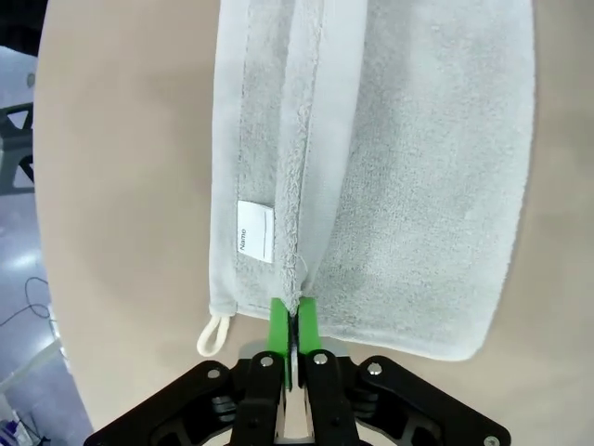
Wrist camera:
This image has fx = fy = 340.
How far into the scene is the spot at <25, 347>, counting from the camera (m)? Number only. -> 1.671
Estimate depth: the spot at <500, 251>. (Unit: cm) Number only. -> 15.9
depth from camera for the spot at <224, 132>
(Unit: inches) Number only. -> 6.7
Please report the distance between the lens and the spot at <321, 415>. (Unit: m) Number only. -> 0.079
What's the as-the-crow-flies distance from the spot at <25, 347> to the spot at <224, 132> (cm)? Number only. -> 251.5
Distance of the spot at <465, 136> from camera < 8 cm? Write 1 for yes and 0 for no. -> 0
